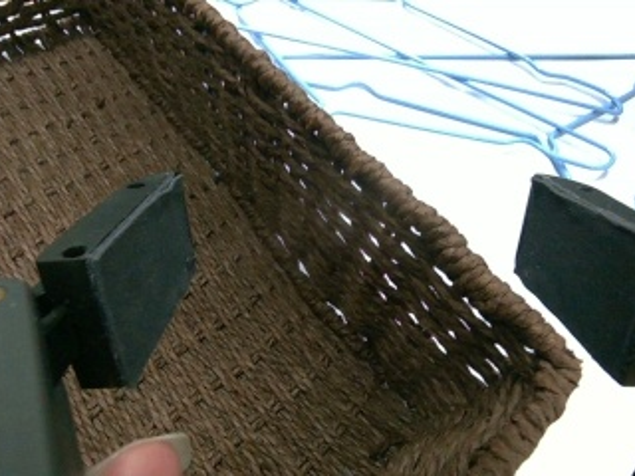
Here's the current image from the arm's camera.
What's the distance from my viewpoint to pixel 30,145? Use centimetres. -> 27 centimetres
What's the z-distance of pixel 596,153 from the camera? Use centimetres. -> 33 centimetres
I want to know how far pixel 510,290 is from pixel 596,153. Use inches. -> 11 inches
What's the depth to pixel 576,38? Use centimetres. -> 41 centimetres
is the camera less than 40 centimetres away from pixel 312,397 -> yes
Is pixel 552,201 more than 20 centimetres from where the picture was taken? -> no
